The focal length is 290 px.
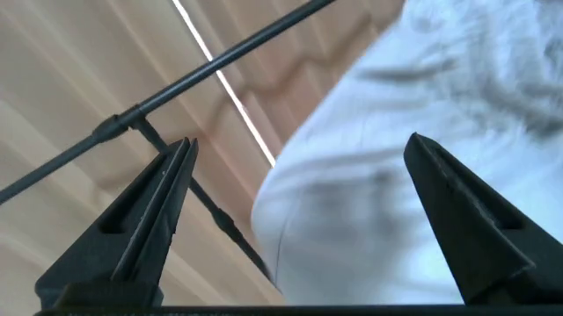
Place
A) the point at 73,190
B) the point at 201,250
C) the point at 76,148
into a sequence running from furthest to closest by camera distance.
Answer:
the point at 201,250 → the point at 73,190 → the point at 76,148

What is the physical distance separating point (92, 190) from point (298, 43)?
0.628 meters

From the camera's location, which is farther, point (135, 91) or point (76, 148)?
point (135, 91)

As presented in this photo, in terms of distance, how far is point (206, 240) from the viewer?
94.1cm

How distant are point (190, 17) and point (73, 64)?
0.255m

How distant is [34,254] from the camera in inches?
29.57

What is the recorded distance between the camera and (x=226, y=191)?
2.922 ft

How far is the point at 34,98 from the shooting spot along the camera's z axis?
59.7 cm

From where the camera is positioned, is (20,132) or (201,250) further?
(201,250)

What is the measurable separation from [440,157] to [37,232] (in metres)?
0.926

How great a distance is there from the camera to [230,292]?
1.059 metres

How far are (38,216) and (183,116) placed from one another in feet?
1.439

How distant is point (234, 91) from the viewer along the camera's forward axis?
28.09 inches

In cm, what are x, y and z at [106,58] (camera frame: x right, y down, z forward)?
(-35.7, -20.9, 60.4)

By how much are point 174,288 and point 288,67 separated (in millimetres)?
838

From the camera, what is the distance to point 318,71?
781 millimetres

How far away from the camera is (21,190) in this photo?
1.675 feet

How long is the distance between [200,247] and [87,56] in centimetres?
62.0

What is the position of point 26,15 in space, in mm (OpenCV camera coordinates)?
(-456, -261, 529)

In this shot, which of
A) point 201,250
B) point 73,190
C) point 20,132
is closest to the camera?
point 20,132

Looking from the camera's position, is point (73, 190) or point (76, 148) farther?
point (73, 190)

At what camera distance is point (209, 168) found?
83.7cm

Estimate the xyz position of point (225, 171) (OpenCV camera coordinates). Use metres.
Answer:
(-0.154, 0.042, 0.873)
